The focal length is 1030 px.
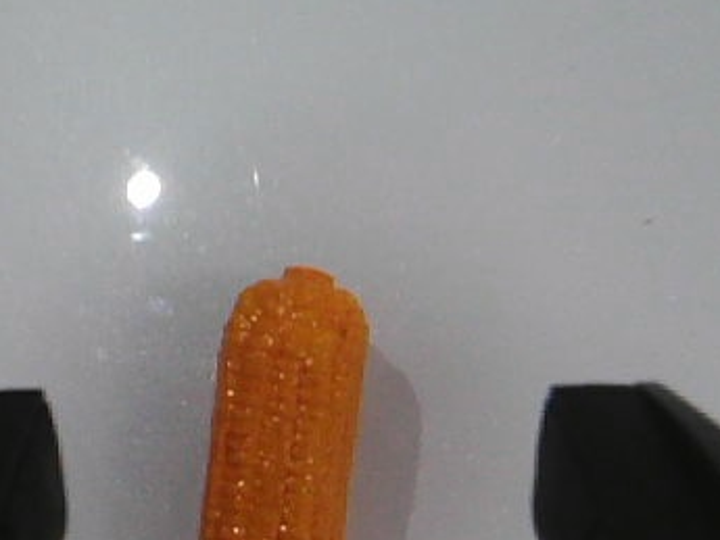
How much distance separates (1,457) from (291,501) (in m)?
0.212

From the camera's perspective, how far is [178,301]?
37.2cm

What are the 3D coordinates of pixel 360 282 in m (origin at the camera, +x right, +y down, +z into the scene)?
(0.000, 0.004, 0.369)

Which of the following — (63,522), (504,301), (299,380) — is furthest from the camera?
(504,301)

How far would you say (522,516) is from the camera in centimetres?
33.6

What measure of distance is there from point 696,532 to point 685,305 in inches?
10.80

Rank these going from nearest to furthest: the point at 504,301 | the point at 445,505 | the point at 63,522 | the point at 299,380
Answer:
the point at 63,522 → the point at 299,380 → the point at 445,505 → the point at 504,301

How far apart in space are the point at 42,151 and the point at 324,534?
0.639 feet

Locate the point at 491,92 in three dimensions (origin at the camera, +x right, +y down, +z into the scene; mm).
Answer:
(50, -68, 393)

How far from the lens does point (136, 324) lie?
1.216 ft

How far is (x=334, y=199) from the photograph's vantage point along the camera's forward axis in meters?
0.382

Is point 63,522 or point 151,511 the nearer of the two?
point 63,522

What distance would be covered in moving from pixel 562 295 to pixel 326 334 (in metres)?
0.090

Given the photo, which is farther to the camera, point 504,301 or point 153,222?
point 153,222

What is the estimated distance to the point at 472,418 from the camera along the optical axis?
34.8 centimetres

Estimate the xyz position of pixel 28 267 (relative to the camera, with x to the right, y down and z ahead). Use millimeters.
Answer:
(-126, -1, 382)

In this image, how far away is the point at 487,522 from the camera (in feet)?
1.102

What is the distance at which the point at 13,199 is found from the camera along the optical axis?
15.52 inches

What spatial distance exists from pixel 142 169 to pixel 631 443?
315mm

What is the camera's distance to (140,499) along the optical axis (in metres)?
0.347

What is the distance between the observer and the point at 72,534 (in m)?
0.345

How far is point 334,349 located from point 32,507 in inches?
8.61

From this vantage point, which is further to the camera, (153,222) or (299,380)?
(153,222)
